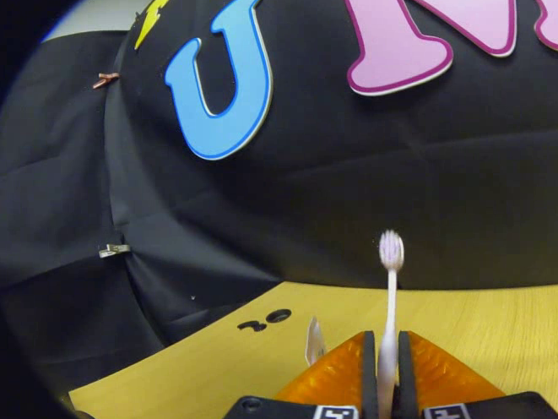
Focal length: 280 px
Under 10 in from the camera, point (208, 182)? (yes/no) no
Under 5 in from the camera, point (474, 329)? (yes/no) no
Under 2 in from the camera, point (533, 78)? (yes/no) no
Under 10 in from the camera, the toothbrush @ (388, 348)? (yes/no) yes
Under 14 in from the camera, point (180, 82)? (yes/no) no
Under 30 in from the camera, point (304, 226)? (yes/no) yes
